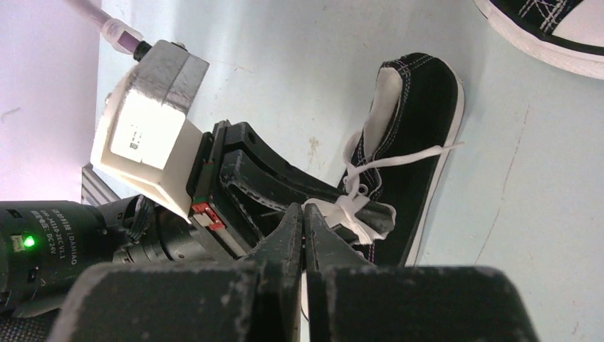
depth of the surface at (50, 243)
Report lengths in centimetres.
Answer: Its depth is about 15 centimetres.
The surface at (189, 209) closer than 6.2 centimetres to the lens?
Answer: no
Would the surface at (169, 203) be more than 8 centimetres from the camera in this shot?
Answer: yes
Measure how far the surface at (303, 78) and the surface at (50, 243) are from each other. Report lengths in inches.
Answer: About 9 inches, straight-line.
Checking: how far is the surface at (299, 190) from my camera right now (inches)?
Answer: 7 inches, roughly.
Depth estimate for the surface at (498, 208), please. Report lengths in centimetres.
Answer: 22 centimetres or so.
